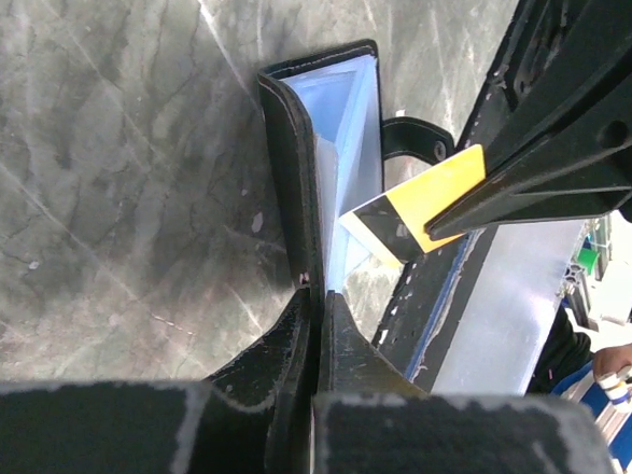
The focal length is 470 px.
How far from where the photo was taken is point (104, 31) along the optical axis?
131 millimetres

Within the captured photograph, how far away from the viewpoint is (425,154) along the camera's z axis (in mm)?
237

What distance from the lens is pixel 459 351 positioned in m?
0.414

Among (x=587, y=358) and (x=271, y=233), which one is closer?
(x=271, y=233)

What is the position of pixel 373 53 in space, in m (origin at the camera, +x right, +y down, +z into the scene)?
(0.026, -0.083, 0.211)

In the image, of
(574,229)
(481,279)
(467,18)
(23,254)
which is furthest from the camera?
(574,229)

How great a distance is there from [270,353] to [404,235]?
115mm

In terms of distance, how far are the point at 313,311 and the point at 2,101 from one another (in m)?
0.093

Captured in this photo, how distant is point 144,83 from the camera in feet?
0.471

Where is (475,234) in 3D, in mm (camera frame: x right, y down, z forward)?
(127, -2, 362)

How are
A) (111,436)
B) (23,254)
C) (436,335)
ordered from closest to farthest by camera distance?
1. (111,436)
2. (23,254)
3. (436,335)

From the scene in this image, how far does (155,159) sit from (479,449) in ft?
0.469

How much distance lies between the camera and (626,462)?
2.919ft

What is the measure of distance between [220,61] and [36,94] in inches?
2.30

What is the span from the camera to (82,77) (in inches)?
5.15

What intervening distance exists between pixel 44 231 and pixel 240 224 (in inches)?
2.77

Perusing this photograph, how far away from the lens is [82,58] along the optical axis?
0.130 metres

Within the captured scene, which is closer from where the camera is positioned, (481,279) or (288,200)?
(288,200)

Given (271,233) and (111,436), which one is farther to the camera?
(271,233)

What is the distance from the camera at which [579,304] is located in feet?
2.762

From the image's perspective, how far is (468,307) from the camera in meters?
0.402

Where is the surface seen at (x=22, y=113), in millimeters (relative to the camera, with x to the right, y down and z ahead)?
(-75, -31, 123)
